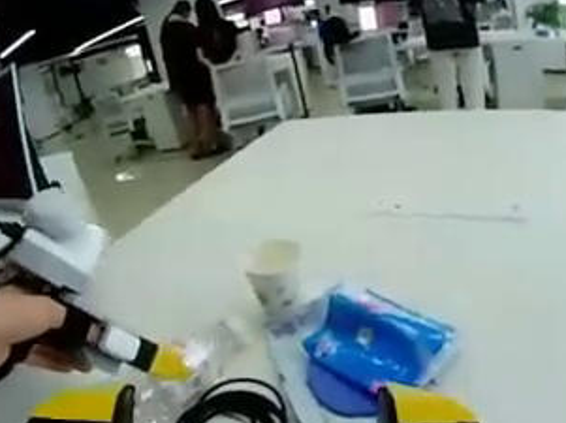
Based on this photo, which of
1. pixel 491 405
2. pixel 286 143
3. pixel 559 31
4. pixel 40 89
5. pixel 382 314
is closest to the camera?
pixel 491 405

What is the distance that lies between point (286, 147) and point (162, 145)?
149.47 inches

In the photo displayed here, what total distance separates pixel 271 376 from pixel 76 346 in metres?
0.20

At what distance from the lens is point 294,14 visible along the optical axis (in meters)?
3.41

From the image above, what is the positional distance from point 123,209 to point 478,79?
3.01 metres

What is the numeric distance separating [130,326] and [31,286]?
0.810 feet

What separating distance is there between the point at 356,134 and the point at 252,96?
2.17 m

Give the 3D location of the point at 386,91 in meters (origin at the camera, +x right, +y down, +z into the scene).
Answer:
(0.789, -0.902, 2.832)

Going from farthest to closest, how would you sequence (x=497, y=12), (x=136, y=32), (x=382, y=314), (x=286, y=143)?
1. (x=136, y=32)
2. (x=497, y=12)
3. (x=286, y=143)
4. (x=382, y=314)

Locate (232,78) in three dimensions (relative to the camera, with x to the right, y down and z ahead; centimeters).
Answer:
(-39.0, -106.2, 301.3)

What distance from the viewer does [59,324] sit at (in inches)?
10.08

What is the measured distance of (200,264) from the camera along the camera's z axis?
614 mm

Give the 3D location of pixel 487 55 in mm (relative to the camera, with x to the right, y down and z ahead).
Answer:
(1628, -1214, 2649)

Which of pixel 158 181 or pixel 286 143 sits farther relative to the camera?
pixel 158 181

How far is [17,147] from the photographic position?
53.6 centimetres

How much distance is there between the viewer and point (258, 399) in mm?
341

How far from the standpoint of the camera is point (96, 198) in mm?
3706

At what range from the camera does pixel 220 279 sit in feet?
1.85

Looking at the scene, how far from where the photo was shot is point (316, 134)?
1.12 metres

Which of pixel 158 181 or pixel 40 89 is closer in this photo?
pixel 158 181

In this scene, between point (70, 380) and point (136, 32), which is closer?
point (70, 380)

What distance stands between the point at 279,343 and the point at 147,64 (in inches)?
224.65

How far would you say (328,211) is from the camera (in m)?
0.68
